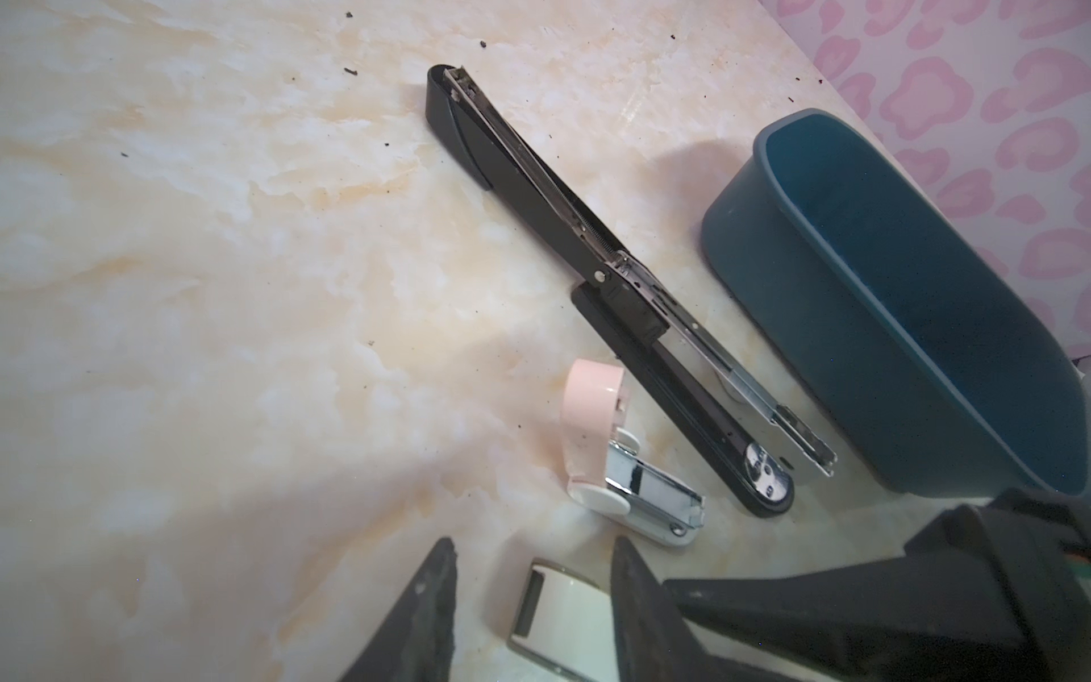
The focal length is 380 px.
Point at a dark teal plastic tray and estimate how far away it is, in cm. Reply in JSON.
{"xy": [929, 308], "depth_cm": 29.4}
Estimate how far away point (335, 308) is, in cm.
16.4
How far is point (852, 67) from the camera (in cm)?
55.2
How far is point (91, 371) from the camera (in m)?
0.13
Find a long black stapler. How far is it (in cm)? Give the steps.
Location: (638, 318)
Opposite edges: (426, 102), (794, 483)
Apparent size = sqrt((794 - 426)**2 + (483 - 102)**2) = 530 px
Real size ~ 27.9 cm
Distance from the camera = focal length * real size / apparent size = 380 * 27.9 / 530 = 20.0 cm
